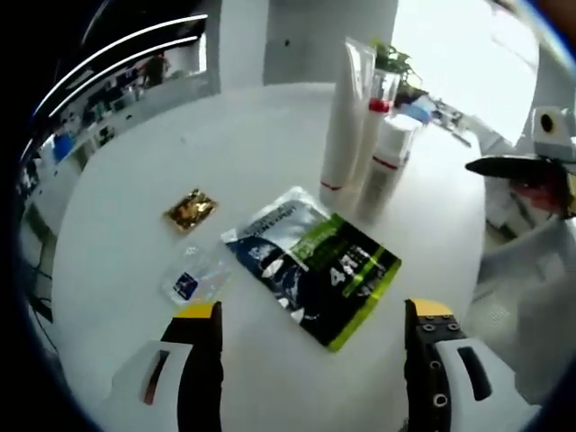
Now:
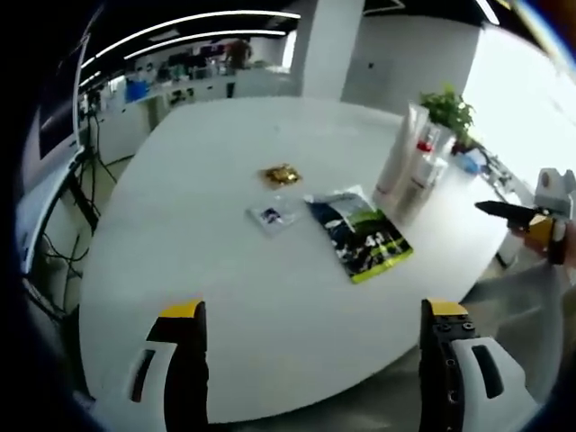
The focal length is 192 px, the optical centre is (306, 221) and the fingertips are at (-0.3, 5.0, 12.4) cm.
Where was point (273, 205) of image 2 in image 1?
[186, 267]
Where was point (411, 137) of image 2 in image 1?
[358, 94]
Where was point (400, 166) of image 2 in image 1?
[351, 139]
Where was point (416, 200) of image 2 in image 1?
[388, 187]
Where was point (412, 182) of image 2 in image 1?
[376, 162]
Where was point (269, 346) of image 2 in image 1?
out of view
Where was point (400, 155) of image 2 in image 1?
[346, 123]
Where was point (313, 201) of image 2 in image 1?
[237, 237]
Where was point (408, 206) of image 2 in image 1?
[377, 198]
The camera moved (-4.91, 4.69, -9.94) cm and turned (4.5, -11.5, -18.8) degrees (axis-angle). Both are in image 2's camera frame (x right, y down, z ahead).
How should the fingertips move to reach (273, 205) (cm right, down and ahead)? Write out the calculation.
Match in image 1: (186, 267)
Lens distortion: too large to triangulate
Estimated depth ≈ 28.4 cm
Right of the camera = (x - centre x) · depth / focal length = (273 - 306) · 28.4 / 192 = -4.9 cm
Down from the camera = (y - centre y) · depth / focal length = (205 - 221) · 28.4 / 192 = -2.4 cm
Offset = (right, down, depth) - fingertips = (-4.9, -2.4, 28.4) - (-0.3, 5.0, 12.4) = (-4.6, -7.4, 16.0) cm
Between the fingers? no
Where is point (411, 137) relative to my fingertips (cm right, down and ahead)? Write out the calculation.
Match in image 1: (358, 94)
Lens distortion: too large to triangulate
Estimated depth ≈ 22.7 cm
Right of the camera ≈ 15.3 cm
Down from the camera ≈ -12.2 cm
Offset = (right, down, depth) - fingertips = (15.3, -12.2, 22.7) - (-0.3, 5.0, 12.4) = (15.6, -17.2, 10.3) cm
Between the fingers? no
